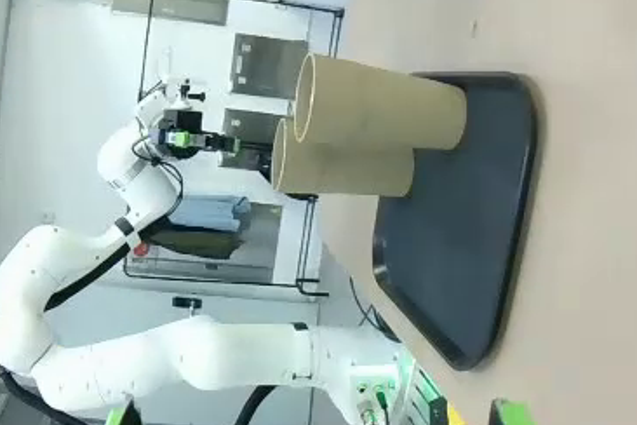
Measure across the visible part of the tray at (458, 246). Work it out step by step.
Real span ~ 26.1 cm
Opposite edges: (427, 338), (482, 72)
Span in the image = sqrt((482 - 427)**2 + (338 - 72)**2) = 272 px
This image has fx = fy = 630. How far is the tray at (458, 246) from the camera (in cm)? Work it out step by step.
Depth = focal length * real span / span in the image = 630 * 26.1 / 272 = 60.5 cm
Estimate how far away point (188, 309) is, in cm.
443.7
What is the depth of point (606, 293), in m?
0.373
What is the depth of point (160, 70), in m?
4.071
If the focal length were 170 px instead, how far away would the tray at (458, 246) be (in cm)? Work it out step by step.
Depth = focal length * real span / span in the image = 170 * 26.1 / 272 = 16.3 cm
